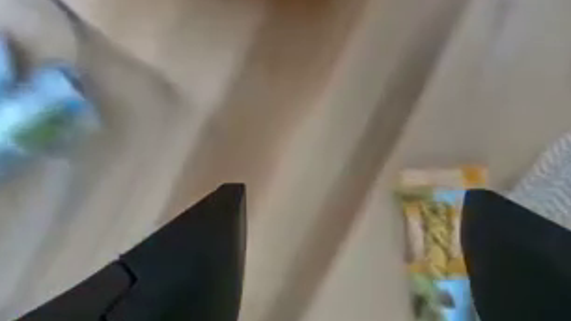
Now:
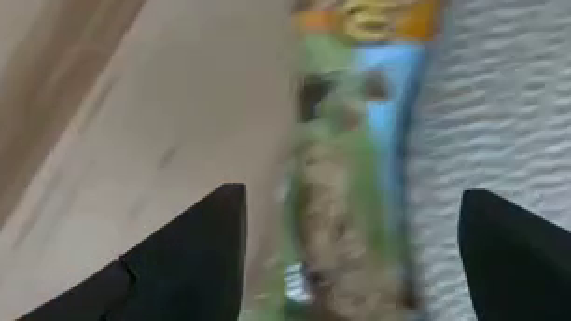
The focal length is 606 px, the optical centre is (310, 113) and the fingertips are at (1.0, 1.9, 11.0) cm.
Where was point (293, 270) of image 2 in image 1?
out of view
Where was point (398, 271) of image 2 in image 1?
out of view
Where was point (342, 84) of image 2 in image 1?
[430, 298]
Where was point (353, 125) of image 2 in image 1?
[439, 320]
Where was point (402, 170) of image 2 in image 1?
out of view
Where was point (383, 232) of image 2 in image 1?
out of view
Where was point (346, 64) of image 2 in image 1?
[431, 288]
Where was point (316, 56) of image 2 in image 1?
[418, 284]
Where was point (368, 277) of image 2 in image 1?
out of view
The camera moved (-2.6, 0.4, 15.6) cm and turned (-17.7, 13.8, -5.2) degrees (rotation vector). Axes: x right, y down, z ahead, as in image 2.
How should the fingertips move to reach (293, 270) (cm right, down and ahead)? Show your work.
Match in image 1: out of view, so can't triangulate
Estimated depth ≈ 14.1 cm
Right of the camera = (x − centre x) × depth / focal length = (293 − 310) × 14.1 / 606 = -0.4 cm
Down from the camera = (y − centre y) × depth / focal length = (270 − 113) × 14.1 / 606 = 3.7 cm
From the fingertips = (right, down, depth) − fingertips = (-0.4, 3.7, 14.1) − (1.0, 1.9, 11.0) = (-1.4, 1.8, 3.1) cm
Would closing now pinch that exact spot? no
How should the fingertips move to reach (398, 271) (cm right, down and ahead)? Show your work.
Match in image 1: out of view, so can't triangulate
Estimated depth ≈ 14.5 cm
Right of the camera = (x − centre x) × depth / focal length = (398 − 310) × 14.5 / 606 = 2.1 cm
Down from the camera = (y − centre y) × depth / focal length = (271 − 113) × 14.5 / 606 = 3.8 cm
From the fingertips = (right, down, depth) − fingertips = (2.1, 3.8, 14.5) − (1.0, 1.9, 11.0) = (1.1, 1.9, 3.5) cm
Would closing now pinch that exact spot? no
